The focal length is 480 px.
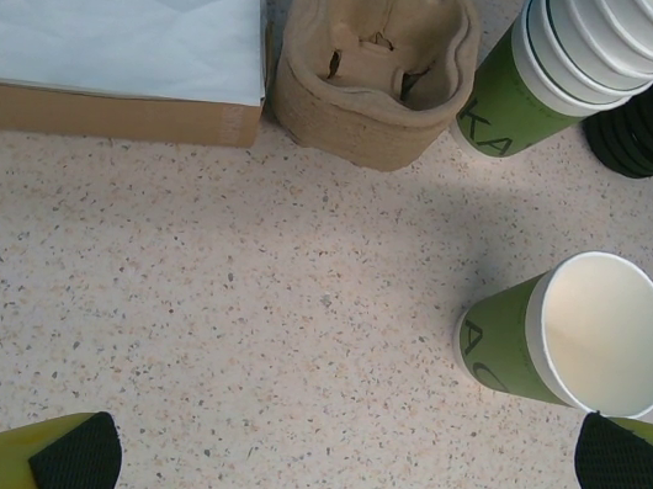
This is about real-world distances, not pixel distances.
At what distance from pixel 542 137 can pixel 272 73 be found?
0.620ft

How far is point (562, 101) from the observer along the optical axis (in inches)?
10.98

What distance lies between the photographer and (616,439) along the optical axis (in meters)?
0.078

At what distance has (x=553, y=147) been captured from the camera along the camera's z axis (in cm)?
40.6

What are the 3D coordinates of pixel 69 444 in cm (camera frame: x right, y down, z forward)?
(-4.3, 3.3, 7.9)

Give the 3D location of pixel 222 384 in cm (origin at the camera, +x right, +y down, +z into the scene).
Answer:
(-6.3, 8.5, 28.7)

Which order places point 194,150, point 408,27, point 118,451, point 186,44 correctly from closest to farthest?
point 118,451
point 186,44
point 408,27
point 194,150

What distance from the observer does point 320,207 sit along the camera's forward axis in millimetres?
334

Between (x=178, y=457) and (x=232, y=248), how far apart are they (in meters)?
0.128

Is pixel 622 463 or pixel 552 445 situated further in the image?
pixel 552 445

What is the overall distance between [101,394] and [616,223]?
16.27 inches

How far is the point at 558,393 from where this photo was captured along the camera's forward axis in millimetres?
231

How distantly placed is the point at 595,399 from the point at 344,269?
0.554 feet

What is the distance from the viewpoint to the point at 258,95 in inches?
10.70

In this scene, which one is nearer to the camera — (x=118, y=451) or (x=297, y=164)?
(x=118, y=451)

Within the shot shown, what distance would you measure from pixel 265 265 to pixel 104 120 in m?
0.127

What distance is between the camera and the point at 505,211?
0.375 metres

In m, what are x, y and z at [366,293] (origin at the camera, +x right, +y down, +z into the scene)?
(0.027, 0.034, 0.327)

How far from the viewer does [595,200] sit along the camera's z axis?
404mm

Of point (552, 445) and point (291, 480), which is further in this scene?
point (552, 445)

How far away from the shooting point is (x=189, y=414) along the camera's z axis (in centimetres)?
27.8

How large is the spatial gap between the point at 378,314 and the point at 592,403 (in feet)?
0.449

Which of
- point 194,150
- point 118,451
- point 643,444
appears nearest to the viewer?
point 643,444
